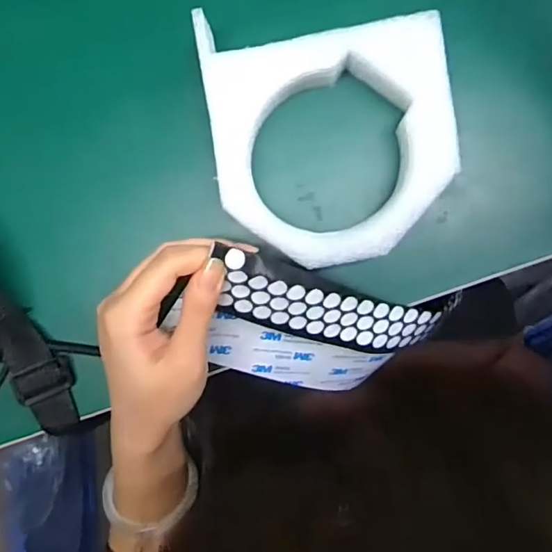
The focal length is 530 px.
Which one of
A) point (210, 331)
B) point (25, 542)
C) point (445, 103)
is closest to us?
point (445, 103)

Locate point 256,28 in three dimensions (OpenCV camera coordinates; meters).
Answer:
(-0.013, -0.163, 0.345)

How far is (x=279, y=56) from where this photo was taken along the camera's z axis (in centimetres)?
26.8

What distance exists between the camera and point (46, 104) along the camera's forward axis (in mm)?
314

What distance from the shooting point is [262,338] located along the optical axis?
1.001 feet

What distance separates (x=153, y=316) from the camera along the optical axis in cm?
25.5

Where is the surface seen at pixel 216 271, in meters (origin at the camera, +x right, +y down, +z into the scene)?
(-0.029, -0.002, 0.253)

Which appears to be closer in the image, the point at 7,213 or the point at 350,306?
the point at 350,306

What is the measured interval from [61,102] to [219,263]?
0.154m

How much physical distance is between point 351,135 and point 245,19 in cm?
11.1

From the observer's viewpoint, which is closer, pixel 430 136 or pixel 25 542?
pixel 430 136

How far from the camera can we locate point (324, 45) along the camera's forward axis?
0.269 metres

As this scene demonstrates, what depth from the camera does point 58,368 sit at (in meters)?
0.316

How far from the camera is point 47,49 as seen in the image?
0.313 m

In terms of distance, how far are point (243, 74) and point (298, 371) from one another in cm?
17.6

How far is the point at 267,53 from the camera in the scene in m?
0.268

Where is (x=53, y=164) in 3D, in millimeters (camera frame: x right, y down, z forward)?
(-134, -67, 317)

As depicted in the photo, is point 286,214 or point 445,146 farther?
point 286,214

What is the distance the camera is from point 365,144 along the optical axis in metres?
0.305

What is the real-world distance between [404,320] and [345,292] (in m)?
0.044

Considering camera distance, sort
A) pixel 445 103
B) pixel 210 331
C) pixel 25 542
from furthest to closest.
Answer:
pixel 25 542, pixel 210 331, pixel 445 103

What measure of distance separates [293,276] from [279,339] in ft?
0.172

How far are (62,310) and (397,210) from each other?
0.674 feet
